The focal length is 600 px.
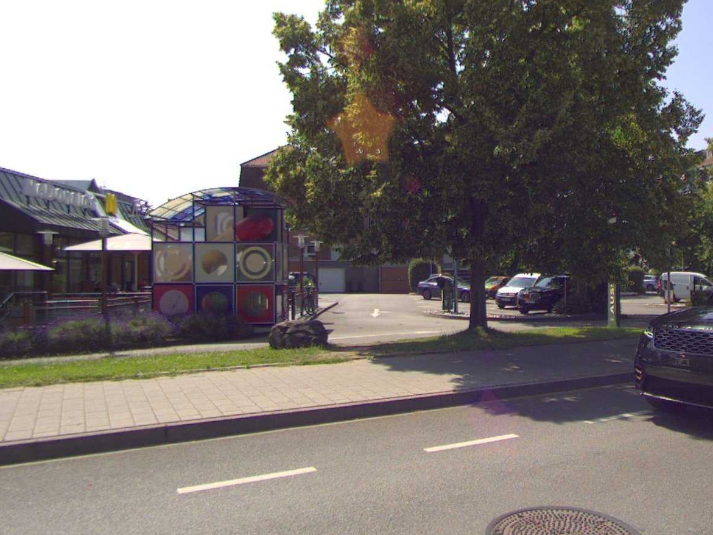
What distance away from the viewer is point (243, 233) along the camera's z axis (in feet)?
63.0

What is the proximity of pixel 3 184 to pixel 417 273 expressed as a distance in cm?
2646

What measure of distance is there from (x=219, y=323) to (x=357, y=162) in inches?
265

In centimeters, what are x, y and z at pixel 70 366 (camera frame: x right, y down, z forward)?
(-366, 124, 849)

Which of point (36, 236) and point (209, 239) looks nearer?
point (209, 239)

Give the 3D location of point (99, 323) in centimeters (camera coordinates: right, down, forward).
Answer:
(-602, 129, 1546)

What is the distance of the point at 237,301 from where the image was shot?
19.0 metres

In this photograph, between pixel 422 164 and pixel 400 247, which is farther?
pixel 400 247

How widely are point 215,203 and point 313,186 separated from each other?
8.45 metres

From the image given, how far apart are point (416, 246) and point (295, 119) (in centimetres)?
348

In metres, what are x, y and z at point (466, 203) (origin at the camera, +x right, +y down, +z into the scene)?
(2.44, -1.36, 13.13)

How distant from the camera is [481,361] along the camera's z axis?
892 cm

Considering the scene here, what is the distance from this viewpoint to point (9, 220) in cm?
2280

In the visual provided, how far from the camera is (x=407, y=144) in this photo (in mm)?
12004

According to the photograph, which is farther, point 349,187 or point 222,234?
point 222,234

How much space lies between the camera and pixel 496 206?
1315 centimetres

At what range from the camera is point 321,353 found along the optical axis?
9.66 meters

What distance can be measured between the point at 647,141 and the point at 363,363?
22.0 ft

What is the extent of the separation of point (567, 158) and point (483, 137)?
184cm

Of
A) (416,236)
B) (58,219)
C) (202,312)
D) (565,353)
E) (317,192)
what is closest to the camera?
(565,353)

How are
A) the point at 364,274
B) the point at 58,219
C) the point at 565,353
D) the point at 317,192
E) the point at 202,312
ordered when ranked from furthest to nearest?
the point at 364,274 > the point at 58,219 > the point at 202,312 > the point at 317,192 > the point at 565,353

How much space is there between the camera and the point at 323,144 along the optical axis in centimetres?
1235

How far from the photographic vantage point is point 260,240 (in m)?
20.1
